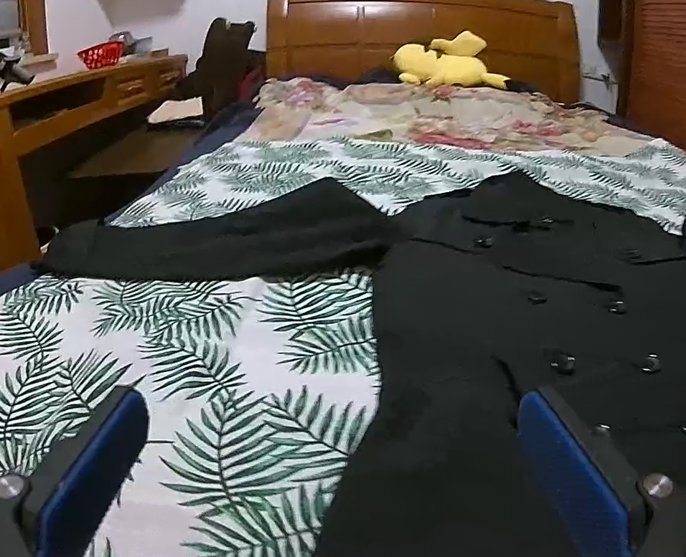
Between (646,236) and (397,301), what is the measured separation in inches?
16.78

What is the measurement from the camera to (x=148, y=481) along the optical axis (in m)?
0.23

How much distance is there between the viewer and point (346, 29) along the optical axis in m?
1.75

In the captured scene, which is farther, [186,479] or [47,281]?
[47,281]

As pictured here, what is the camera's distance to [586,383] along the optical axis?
31.8 cm

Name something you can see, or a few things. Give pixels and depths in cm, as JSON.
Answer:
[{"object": "leaf-print bedspread", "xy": [139, 353], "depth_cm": 35.3}, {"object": "black double-breasted coat", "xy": [576, 361], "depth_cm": 34.3}, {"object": "yellow plush toy", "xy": [444, 60], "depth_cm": 164.3}]

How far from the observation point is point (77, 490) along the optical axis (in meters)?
0.07

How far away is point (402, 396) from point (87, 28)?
2.22 m

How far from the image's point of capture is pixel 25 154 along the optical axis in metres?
0.93

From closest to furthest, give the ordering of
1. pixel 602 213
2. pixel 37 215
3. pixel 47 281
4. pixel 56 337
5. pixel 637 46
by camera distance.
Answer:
pixel 56 337 < pixel 47 281 < pixel 602 213 < pixel 37 215 < pixel 637 46

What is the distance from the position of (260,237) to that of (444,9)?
174.2 centimetres

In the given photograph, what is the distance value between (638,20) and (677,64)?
0.35 metres

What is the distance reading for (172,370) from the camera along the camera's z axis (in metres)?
0.34

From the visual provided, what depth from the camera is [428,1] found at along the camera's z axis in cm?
169.0

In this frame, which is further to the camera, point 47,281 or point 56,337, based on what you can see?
point 47,281

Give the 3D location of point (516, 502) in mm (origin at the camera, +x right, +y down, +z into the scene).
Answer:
(99, 128, 215)

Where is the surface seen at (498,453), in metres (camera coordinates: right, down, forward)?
(0.097, 0.110, 0.249)

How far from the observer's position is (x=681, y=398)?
0.28m
